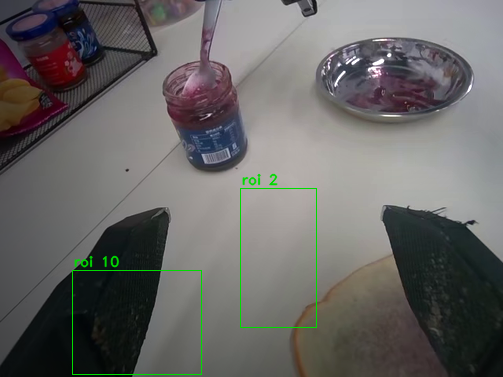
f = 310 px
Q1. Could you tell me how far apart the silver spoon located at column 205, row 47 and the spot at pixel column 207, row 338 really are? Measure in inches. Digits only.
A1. 7.5

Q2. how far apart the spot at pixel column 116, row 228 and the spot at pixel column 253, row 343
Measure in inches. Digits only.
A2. 5.4

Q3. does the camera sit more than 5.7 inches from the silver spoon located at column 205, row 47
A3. yes

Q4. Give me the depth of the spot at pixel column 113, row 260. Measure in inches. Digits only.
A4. 2.6

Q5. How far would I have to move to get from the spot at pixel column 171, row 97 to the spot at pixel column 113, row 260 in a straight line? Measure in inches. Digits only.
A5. 7.2

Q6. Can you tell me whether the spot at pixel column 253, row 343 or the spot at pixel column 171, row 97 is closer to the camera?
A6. spot at pixel column 253, row 343

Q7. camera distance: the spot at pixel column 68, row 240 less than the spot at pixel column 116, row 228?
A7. no

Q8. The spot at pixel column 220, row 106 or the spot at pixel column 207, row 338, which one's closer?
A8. spot at pixel column 207, row 338

